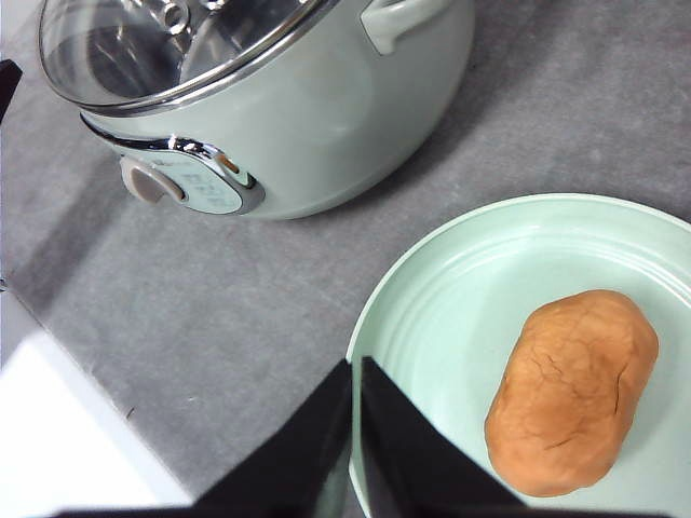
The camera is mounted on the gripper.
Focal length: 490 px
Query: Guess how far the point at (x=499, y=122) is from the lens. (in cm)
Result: 30.8 cm
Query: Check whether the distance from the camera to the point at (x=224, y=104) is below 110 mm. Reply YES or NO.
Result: NO
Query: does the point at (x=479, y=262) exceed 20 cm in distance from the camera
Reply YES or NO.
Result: YES
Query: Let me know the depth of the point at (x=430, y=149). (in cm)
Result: 32.2 cm
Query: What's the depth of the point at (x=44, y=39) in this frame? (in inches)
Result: 10.9 in
